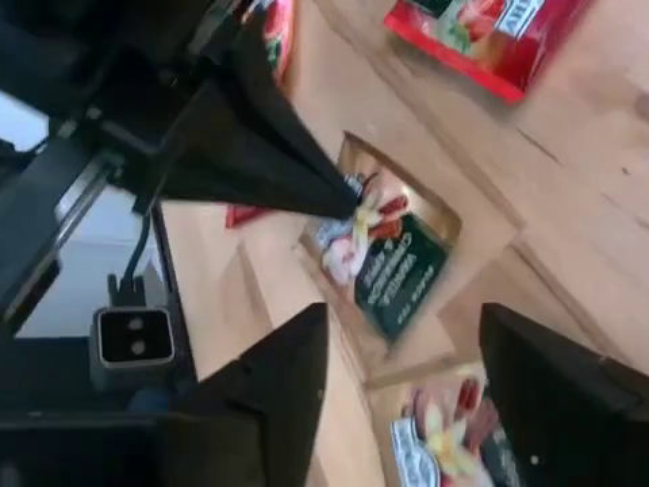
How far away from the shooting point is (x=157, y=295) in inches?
13.31

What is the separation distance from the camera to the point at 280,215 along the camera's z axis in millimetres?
232

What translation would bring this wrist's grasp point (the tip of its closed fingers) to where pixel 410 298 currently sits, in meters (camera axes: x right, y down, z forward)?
(0.008, 0.001, 0.044)

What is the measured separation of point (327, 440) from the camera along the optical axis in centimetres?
18.2

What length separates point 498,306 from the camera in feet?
0.323

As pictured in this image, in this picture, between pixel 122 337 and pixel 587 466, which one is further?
pixel 122 337

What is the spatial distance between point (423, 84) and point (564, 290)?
9.1 centimetres

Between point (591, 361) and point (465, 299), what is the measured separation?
68 mm

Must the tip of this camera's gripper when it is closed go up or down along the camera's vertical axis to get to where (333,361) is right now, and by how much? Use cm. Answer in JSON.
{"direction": "down", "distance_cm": 3.1}

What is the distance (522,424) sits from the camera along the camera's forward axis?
0.263 ft

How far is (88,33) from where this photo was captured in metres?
0.134

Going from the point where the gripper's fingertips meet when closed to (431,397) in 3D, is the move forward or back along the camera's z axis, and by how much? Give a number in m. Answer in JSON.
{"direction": "forward", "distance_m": 0.033}

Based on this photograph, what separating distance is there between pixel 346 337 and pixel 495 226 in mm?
79

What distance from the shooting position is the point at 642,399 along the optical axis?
56mm

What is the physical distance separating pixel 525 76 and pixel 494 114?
0.015 m

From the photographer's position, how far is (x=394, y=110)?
17.2cm

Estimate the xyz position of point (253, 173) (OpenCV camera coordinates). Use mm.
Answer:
(-25, -25, 159)

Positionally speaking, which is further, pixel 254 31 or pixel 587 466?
pixel 254 31

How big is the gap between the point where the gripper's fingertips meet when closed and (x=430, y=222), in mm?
51

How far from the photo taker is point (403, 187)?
16.1 centimetres

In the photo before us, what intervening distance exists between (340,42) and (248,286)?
136mm

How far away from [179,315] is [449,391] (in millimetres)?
232

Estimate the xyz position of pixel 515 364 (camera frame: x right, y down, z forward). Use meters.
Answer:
(0.037, 0.023, 0.082)

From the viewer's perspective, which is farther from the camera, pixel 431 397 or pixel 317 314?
pixel 431 397

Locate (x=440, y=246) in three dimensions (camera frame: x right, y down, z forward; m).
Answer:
(0.039, 0.001, 0.145)

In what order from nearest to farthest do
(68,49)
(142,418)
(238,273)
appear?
1. (142,418)
2. (68,49)
3. (238,273)

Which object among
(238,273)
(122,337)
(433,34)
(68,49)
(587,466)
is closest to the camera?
(587,466)
